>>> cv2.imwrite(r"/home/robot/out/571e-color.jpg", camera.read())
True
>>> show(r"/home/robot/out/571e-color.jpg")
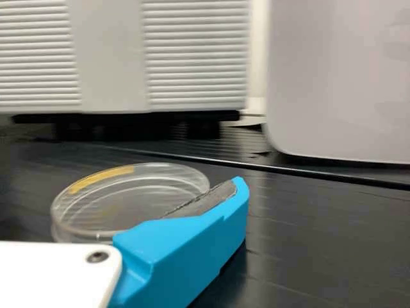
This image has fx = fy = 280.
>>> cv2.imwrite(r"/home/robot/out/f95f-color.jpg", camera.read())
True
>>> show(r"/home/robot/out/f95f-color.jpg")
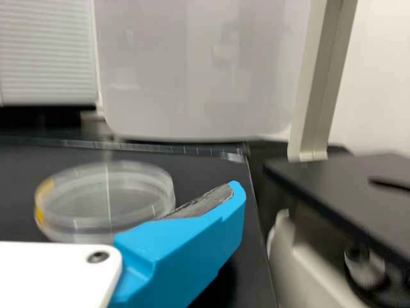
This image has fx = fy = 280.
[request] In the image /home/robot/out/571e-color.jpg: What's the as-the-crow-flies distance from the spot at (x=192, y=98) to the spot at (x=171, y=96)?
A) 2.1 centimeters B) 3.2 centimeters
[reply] A
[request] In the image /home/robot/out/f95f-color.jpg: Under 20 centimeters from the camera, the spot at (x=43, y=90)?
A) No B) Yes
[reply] A
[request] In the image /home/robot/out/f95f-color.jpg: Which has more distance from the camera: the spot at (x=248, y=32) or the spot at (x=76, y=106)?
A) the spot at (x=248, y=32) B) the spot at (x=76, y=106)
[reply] B
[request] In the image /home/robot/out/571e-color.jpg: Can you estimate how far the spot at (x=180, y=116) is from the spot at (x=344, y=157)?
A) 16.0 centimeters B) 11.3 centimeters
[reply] A
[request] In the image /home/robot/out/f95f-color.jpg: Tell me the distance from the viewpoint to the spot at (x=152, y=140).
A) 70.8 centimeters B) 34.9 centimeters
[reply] B
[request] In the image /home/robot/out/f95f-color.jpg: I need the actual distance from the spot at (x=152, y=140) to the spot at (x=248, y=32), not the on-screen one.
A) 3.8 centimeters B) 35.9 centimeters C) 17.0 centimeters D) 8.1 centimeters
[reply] C
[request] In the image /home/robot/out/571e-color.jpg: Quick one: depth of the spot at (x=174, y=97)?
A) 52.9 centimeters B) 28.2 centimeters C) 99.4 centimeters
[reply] B
